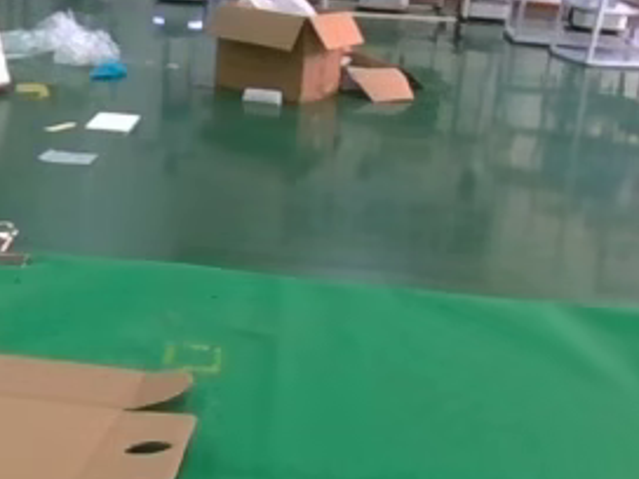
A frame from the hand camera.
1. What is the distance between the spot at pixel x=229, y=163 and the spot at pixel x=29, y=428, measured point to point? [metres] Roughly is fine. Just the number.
3.0
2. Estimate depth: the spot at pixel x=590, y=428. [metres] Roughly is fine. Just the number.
0.6
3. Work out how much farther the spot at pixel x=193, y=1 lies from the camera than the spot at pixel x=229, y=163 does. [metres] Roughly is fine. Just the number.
2.4
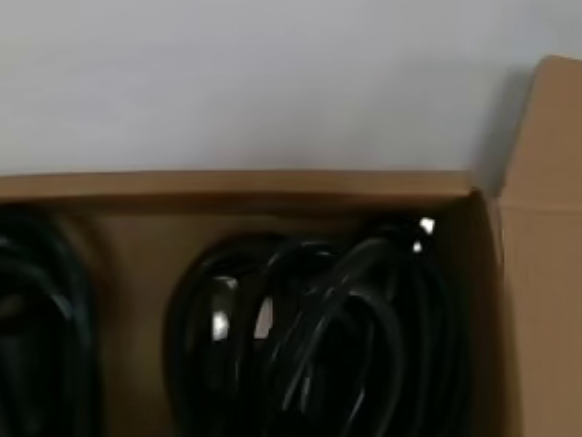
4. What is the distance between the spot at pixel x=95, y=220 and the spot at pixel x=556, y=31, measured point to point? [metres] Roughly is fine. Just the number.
0.2
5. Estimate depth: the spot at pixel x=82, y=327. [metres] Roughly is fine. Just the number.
0.2
